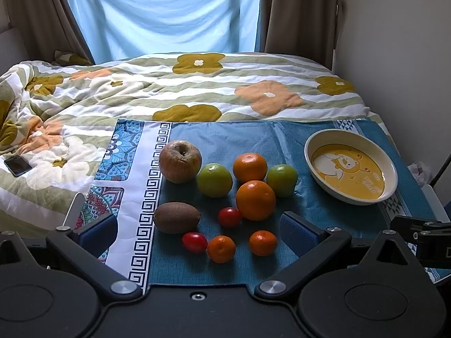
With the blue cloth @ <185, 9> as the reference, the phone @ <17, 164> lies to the left in the picture.
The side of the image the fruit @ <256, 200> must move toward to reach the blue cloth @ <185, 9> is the left.
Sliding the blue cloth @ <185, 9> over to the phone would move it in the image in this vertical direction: down.
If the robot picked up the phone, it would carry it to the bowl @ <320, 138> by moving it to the right in the frame.
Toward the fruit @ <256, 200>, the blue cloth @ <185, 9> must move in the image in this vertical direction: down.
